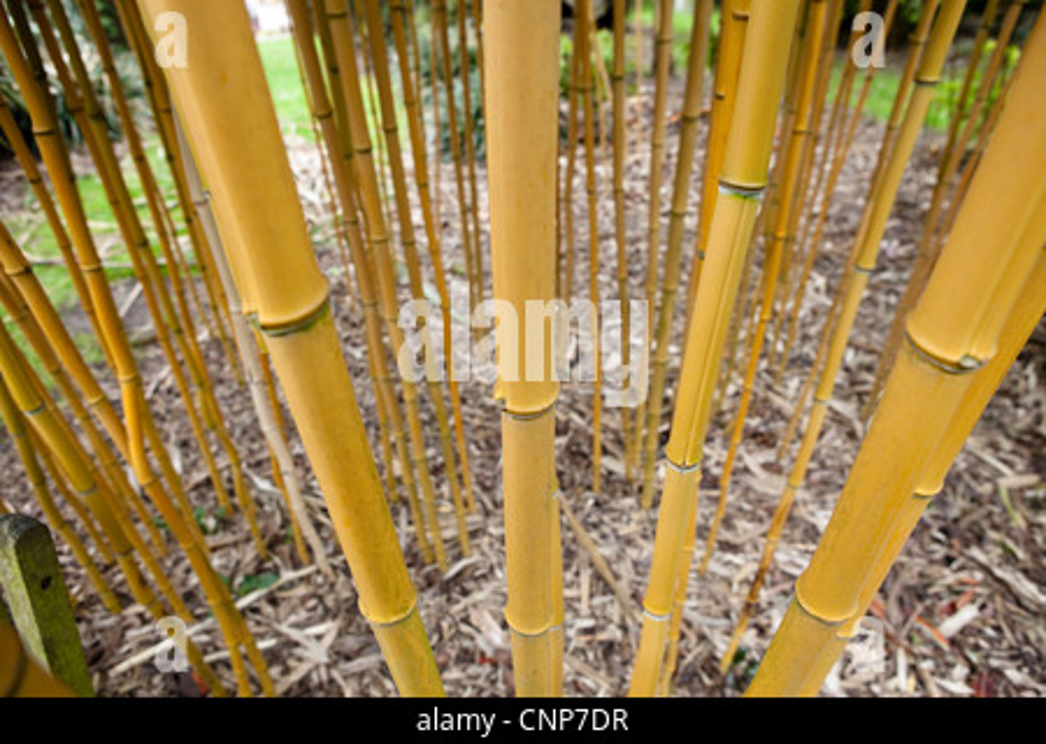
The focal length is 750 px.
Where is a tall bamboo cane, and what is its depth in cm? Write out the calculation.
Pixel: (254, 373)
Edge pixels: (175, 122), (324, 573)
Size in the image = sqrt((324 - 175)**2 + (573 - 122)**2) = 475 px
True size ~ 75.0 cm
Distance = focal length * true size / size in the image = 750 * 75.0 / 475 = 118.4 cm
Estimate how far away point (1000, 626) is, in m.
1.242
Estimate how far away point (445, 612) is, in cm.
132.2
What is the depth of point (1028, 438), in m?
1.527
